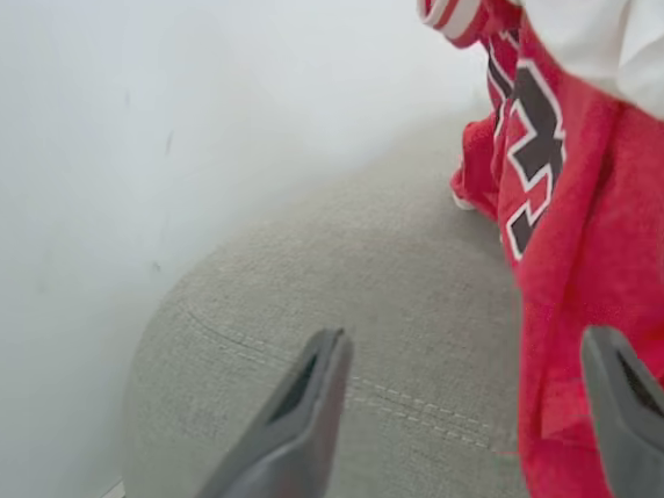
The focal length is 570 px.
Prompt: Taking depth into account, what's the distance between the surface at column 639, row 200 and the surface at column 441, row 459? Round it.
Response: Roughly 6 inches in a straight line.

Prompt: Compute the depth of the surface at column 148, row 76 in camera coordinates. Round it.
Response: I'd estimate 18 inches.

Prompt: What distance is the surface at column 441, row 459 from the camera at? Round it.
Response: 10 inches or so.

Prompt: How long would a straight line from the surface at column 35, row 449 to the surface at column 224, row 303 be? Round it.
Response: My estimate is 9 inches.

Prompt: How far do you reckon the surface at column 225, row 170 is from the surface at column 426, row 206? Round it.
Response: roughly 9 inches

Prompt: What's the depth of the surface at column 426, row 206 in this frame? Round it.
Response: I'd say 15 inches.

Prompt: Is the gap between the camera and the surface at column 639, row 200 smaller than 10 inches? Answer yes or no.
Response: Yes.

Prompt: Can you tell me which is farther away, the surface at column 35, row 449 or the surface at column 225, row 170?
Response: The surface at column 225, row 170, it's more distant.

